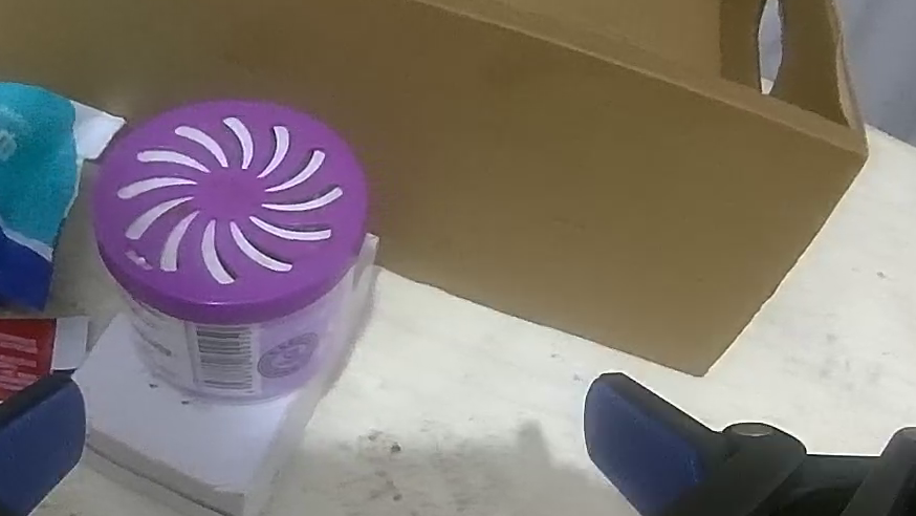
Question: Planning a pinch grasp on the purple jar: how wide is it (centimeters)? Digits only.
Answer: 6.7

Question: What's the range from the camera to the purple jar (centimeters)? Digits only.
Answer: 19.8

